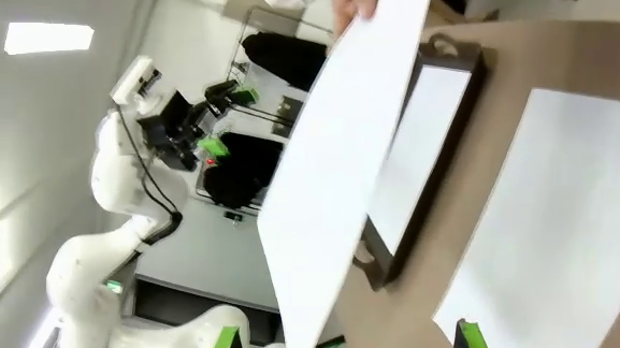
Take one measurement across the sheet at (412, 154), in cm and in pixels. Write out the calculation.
Physical size ≈ 30.2 cm
Edges: (380, 234), (448, 68)
Size in the image = √((448 - 380)² + (234 - 68)²) = 179 px
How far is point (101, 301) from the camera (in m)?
0.735
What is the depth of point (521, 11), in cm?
177.9
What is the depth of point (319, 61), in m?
3.820
